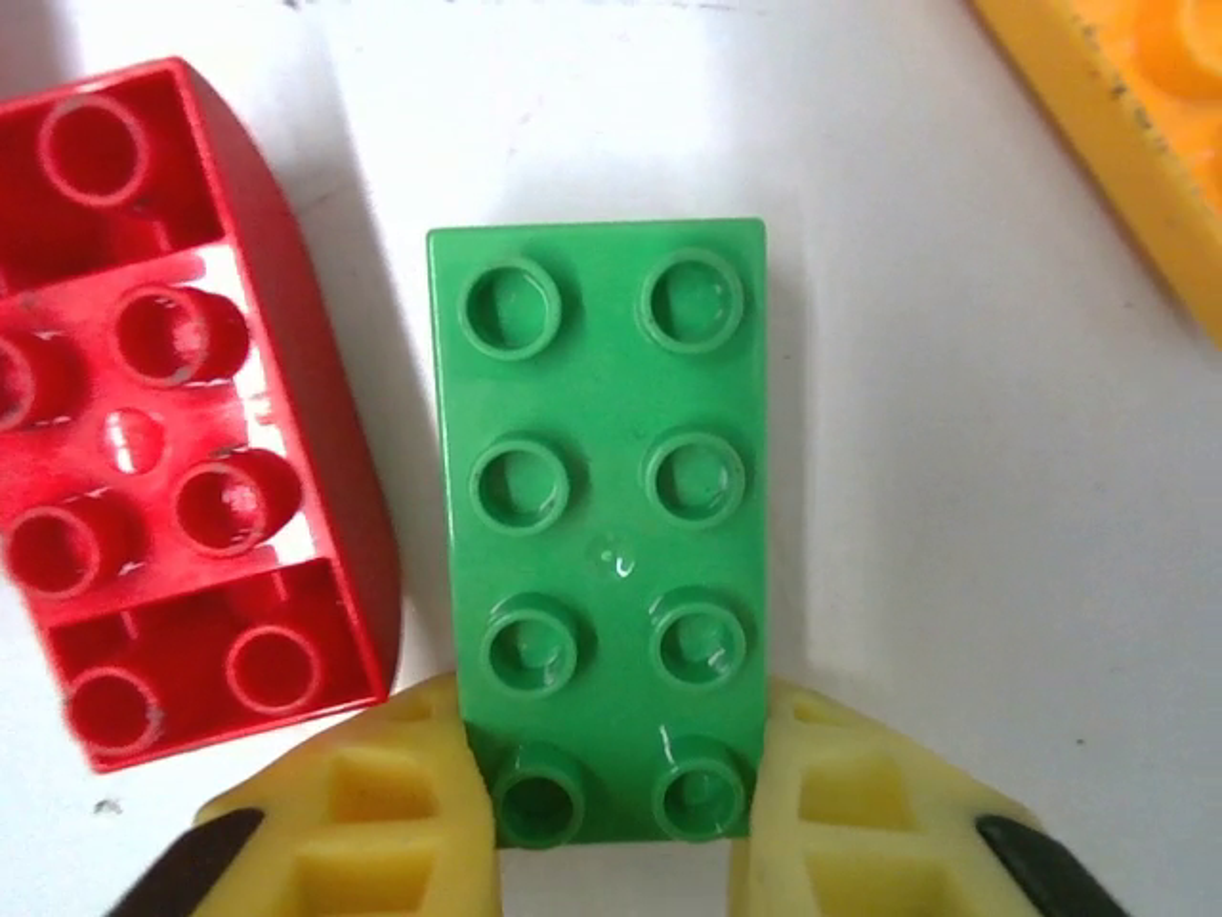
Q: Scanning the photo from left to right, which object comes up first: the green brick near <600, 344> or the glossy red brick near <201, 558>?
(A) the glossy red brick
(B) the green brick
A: A
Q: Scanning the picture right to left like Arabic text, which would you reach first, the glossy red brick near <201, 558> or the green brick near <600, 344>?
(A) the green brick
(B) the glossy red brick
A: A
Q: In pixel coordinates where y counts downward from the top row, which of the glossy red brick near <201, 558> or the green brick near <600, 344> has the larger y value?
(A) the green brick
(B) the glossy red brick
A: B
